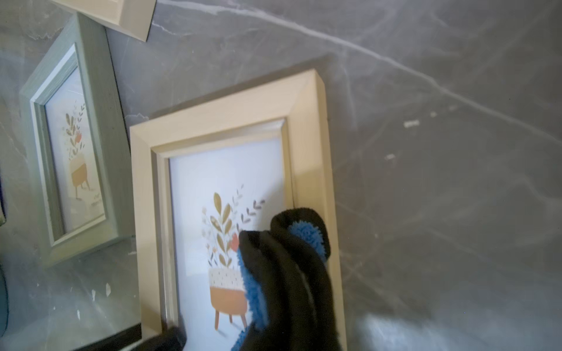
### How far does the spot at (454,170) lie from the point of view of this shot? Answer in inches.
4

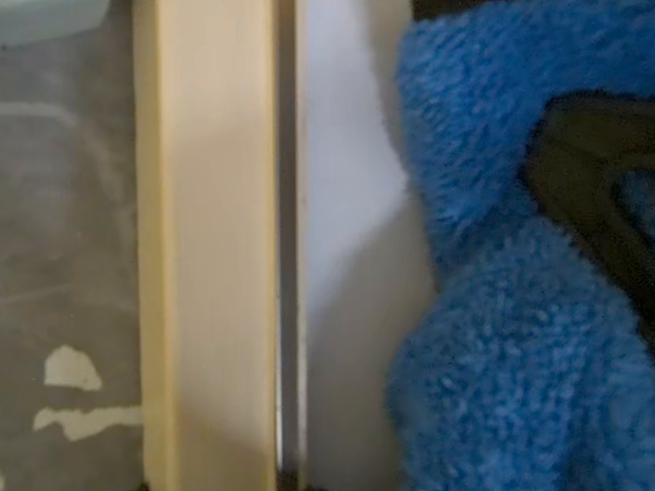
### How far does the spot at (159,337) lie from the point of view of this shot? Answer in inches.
3

